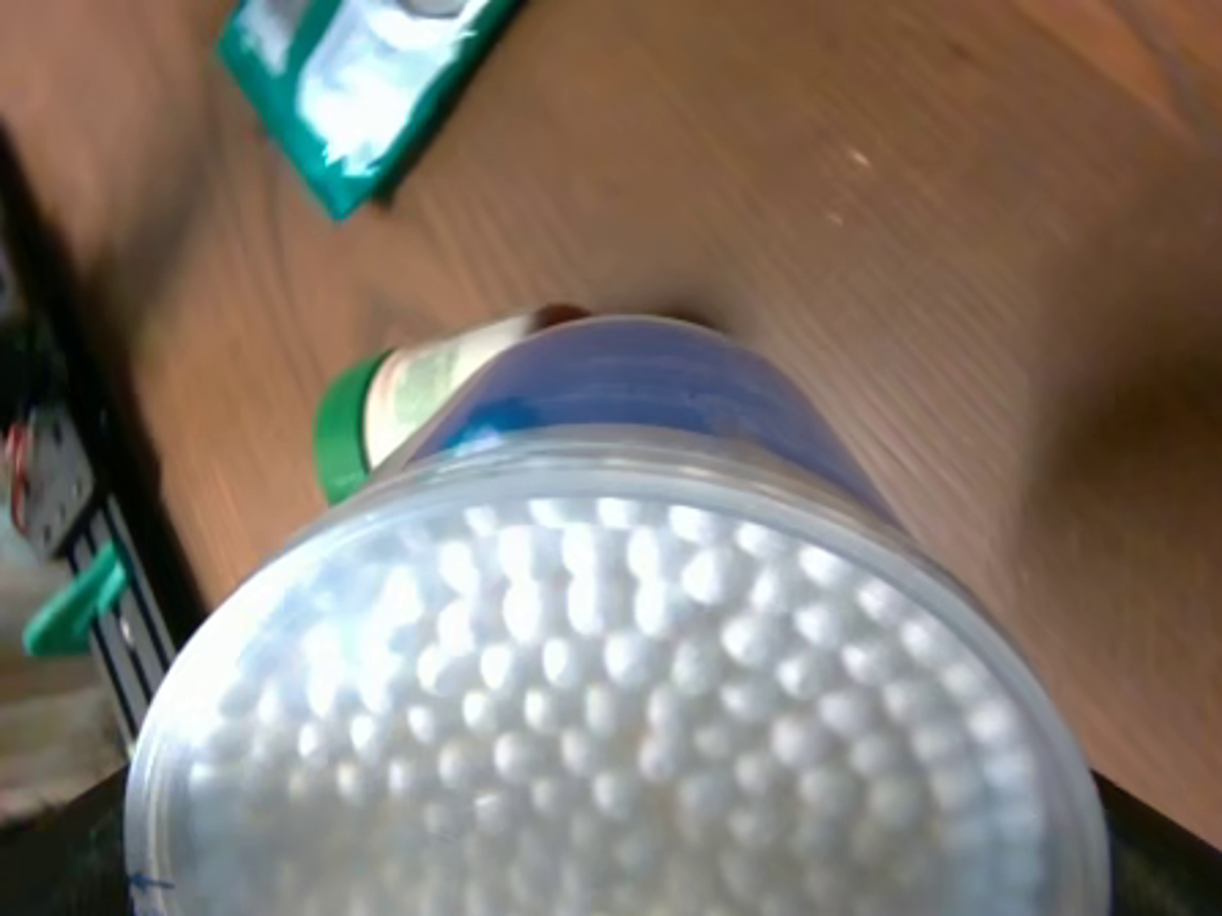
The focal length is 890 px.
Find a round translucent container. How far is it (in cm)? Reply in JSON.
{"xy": [600, 728], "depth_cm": 7.1}
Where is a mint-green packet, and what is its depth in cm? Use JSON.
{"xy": [351, 69], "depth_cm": 34.5}
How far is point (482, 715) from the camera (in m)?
0.071
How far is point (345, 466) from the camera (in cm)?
26.6
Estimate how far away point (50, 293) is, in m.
0.482
